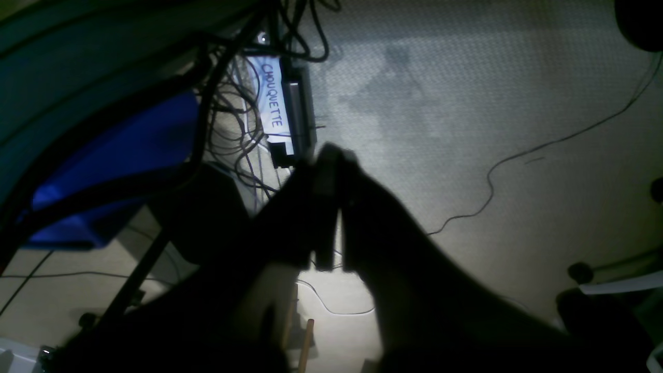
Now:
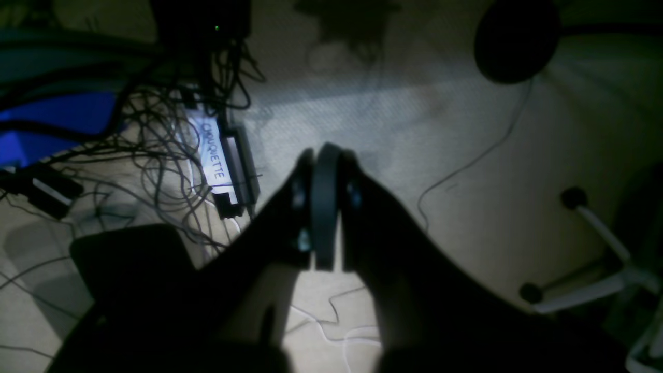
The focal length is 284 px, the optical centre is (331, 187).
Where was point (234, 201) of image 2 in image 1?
[290, 152]
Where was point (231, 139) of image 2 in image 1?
[294, 84]
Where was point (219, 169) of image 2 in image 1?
[278, 117]
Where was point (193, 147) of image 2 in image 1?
[250, 87]
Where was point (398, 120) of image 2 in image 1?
[495, 75]
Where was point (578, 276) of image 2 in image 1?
[639, 264]
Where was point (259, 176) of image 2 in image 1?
[318, 127]
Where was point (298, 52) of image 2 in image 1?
out of view
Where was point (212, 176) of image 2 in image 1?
[269, 124]
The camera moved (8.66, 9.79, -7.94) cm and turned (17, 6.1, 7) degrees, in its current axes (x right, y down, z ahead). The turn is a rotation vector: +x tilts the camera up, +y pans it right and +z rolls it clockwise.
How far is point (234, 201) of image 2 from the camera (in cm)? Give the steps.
In image 1: (290, 152)
Lens distortion: small
Corrected for the turn = (290, 152) rotated by (-17, -6.1, -7) degrees = (259, 244)
Parallax in y = 244 - 201 = 43 px
Pixels from centre = 244 - 187 = 57 px
Depth = (focal length * move down - pixels from centre * move ahead) / parallax = (284 * 9.79 - 57 * (-7.94)) / 43 = (2780.36 - (-452.58)) / 43 = 3232.94 / 43 = 75.2 cm
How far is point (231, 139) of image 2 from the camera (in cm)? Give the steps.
In image 1: (294, 84)
Lens distortion: small
Corrected for the turn = (294, 84) rotated by (-17, -6.1, -7) degrees = (259, 178)
Parallax in y = 178 - 139 = 39 px
Pixels from centre = 178 - 187 = -9 px
Depth = (focal length * move down - pixels from centre * move ahead) / parallax = (284 * 9.79 - (-9) * (-7.94)) / 39 = (2780.36 - 71.46) / 39 = 2708.9 / 39 = 69.5 cm
